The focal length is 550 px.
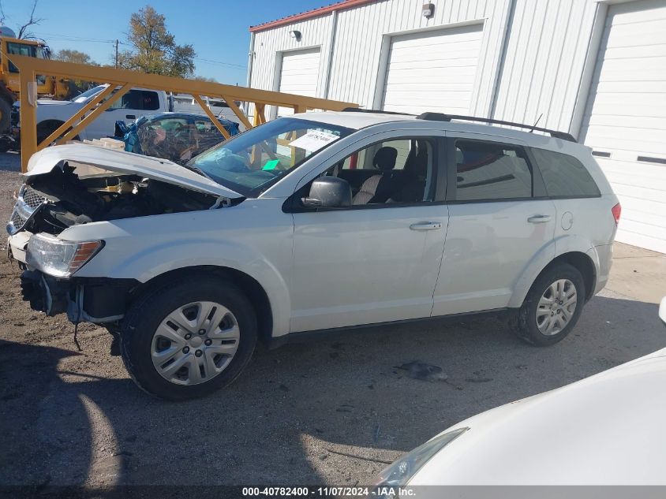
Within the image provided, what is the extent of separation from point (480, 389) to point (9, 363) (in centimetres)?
319

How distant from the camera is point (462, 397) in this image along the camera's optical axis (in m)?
3.78

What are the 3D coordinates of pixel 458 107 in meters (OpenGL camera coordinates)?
(2.57, 2.92, -11.42)

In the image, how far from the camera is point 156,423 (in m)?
3.11

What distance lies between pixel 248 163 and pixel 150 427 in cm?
190

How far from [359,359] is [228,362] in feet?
3.83

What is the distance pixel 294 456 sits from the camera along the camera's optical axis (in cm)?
295

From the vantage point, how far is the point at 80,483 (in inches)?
102

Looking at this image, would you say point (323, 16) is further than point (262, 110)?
Yes

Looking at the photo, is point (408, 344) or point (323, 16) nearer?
point (408, 344)

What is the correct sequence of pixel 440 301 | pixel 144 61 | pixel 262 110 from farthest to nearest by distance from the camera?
pixel 144 61, pixel 262 110, pixel 440 301

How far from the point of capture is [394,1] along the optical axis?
13.0 m

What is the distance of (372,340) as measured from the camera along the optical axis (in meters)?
4.55

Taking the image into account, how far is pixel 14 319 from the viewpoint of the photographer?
427 cm

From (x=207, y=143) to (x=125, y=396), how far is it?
26.4 feet

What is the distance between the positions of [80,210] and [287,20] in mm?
15751

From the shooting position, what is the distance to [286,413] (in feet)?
11.0

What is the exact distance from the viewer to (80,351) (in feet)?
12.7

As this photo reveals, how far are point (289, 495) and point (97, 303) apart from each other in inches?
57.4

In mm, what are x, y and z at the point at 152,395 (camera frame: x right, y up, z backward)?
(-1055, -854, -3245)

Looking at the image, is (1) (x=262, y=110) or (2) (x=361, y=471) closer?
(2) (x=361, y=471)

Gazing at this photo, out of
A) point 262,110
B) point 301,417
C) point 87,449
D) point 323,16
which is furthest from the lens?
point 323,16

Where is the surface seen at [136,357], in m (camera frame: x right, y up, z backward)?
(-1.10, -0.61, -3.10)
